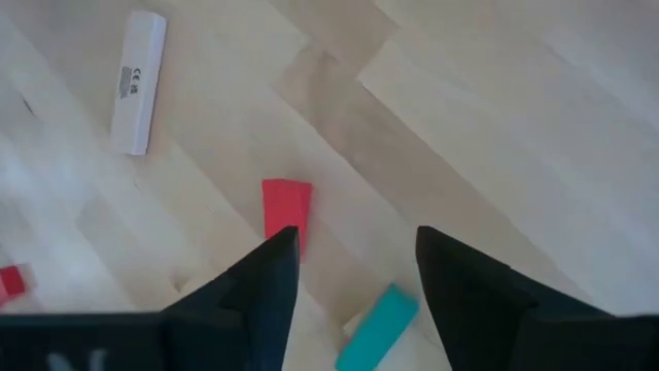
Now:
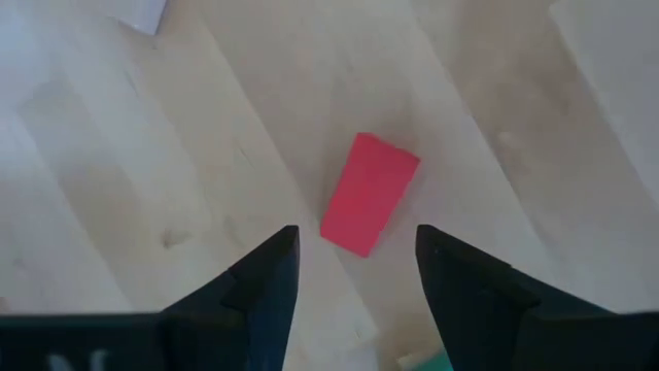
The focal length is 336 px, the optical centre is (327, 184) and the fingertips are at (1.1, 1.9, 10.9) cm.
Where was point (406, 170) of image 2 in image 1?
[305, 193]
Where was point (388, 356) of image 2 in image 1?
[336, 328]
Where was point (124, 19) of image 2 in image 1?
[127, 151]
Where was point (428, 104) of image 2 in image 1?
[307, 150]
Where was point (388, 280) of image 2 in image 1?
[321, 273]
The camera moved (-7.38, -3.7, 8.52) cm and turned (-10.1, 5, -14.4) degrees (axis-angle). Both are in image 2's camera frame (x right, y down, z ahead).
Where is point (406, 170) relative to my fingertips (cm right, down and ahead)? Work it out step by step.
Same point in image 1: (305, 193)
Lens distortion: small
Corrected for the turn = (305, 193) rotated by (10.1, -5, 14.4) degrees = (281, 124)
Disparity in x = 281 - 406 = -125 px
Pixels from centre = 281 - 327 = -46 px
Depth = (focal length · move right - pixels from centre · move ahead) / disparity = (336 · (-7.38) - (-46) · 8.52) / (-125) = (-2479.68 - (-391.92)) / (-125) = -2087.76 / (-125) = 16.7 cm
Right of the camera = (x - centre x) · depth / focal length = (406 - 327) · 16.7 / 336 = 3.9 cm
Down from the camera = (y - centre y) · depth / focal length = (170 - 184) · 16.7 / 336 = -0.7 cm
From the fingertips = (right, down, depth) - fingertips = (3.9, -0.7, 16.7) - (1.1, 1.9, 10.9) = (2.8, -2.6, 5.8) cm
Between the fingers? no
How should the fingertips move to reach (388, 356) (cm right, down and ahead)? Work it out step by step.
Same point in image 1: (336, 328)
Lens distortion: small
Corrected for the turn = (336, 328) rotated by (10.1, -5, 14.4) degrees = (280, 258)
Disparity in x = 280 - 388 = -108 px
Pixels from centre = 280 - 327 = -47 px
Depth = (focal length · move right - pixels from centre · move ahead) / disparity = (336 · (-7.38) - (-47) · 8.52) / (-108) = (-2479.68 - (-400.44)) / (-108) = -2079.24 / (-108) = 19.3 cm
Right of the camera = (x - centre x) · depth / focal length = (388 - 327) · 19.3 / 336 = 3.5 cm
Down from the camera = (y - centre y) · depth / focal length = (356 - 184) · 19.3 / 336 = 9.9 cm
From the fingertips = (right, down, depth) - fingertips = (3.5, 9.9, 19.3) - (1.1, 1.9, 10.9) = (2.4, 8.0, 8.4) cm
Between the fingers? no
